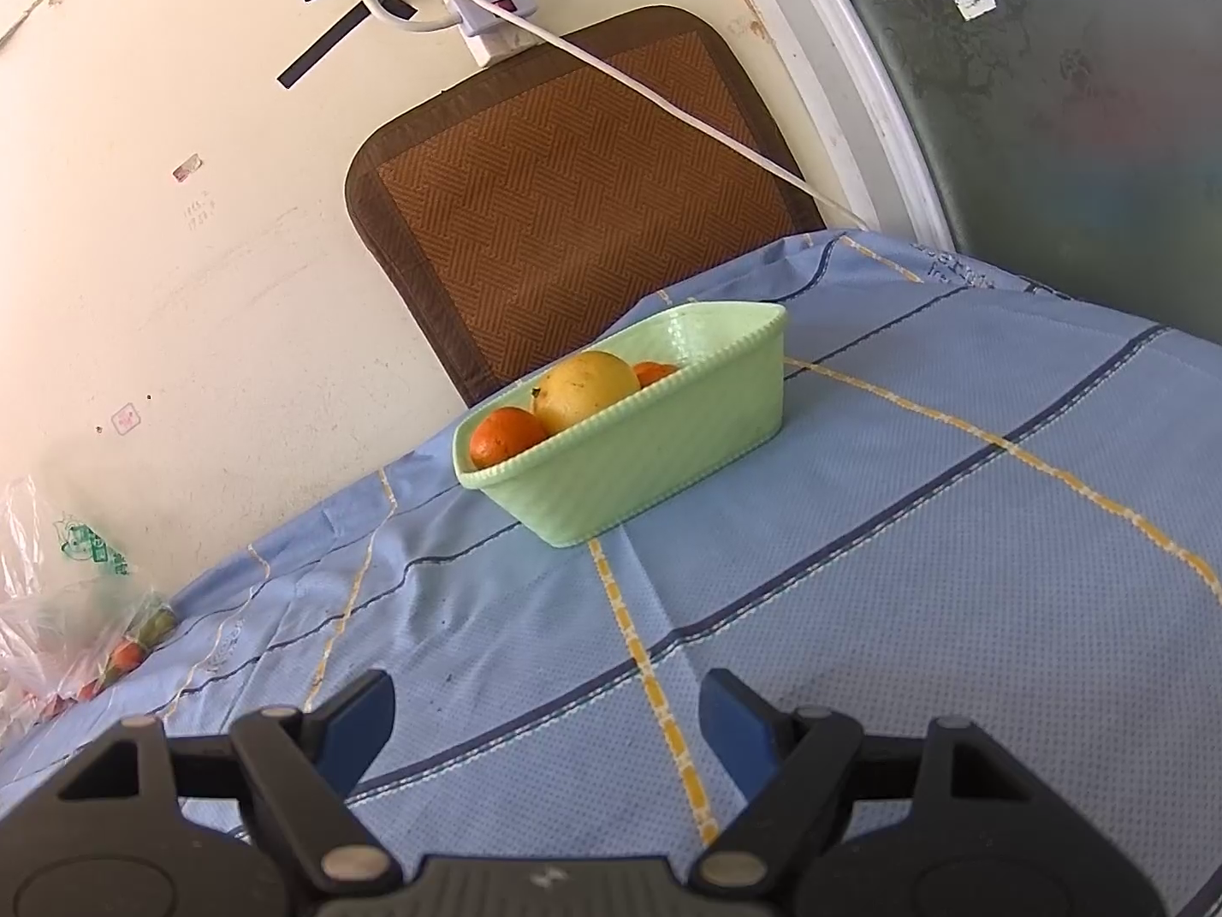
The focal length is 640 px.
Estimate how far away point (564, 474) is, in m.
0.269
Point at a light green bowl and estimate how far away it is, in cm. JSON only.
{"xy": [697, 419], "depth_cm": 27.1}
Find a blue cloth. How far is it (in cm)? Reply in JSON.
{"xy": [892, 569], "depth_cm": 17.9}
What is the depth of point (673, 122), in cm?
48.2
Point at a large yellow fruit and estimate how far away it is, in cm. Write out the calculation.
Position in the image: (584, 384)
Opposite edges: (533, 411), (624, 363)
Size in the image = √((624 − 533)² + (411 − 363)²) = 103 px
Actual size ≈ 5.4 cm
Depth = focal length × actual size / size in the image = 640 × 5.4 / 103 = 33.6 cm
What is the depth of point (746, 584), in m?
0.211
